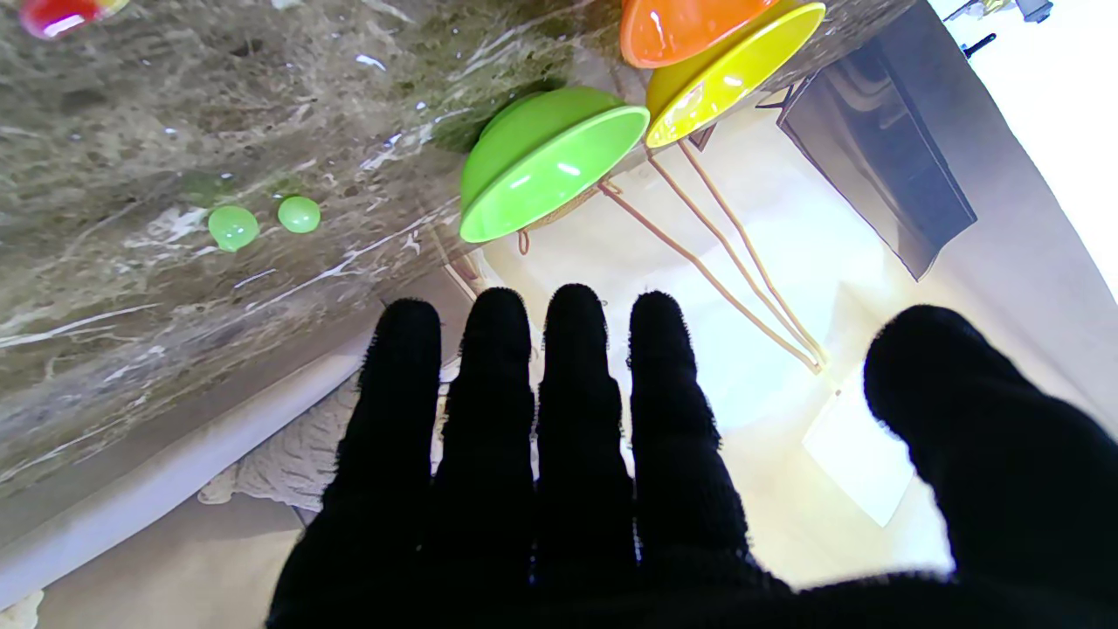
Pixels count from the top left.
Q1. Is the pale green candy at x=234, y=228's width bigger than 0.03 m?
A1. no

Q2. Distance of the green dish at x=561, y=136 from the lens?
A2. around 0.256 m

